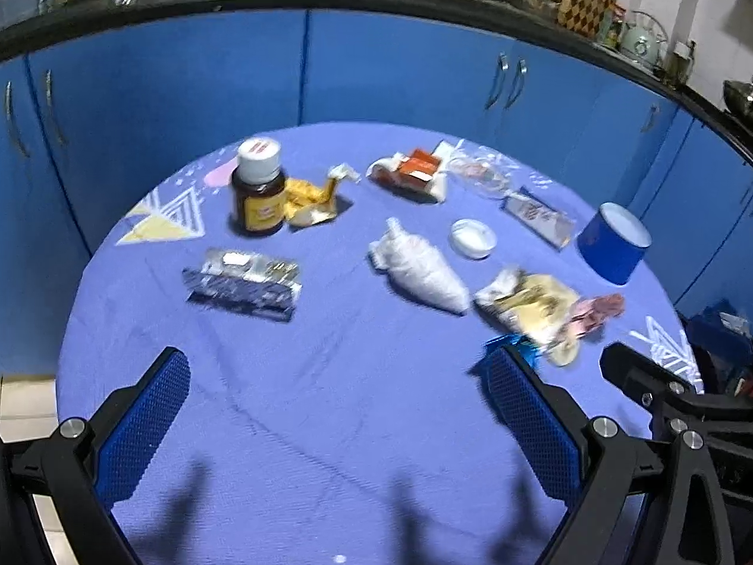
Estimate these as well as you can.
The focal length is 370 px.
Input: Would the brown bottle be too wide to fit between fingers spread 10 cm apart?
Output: no
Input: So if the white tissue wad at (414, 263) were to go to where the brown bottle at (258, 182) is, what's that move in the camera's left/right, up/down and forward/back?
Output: 11.1 cm left; 5.9 cm up; 0.8 cm forward
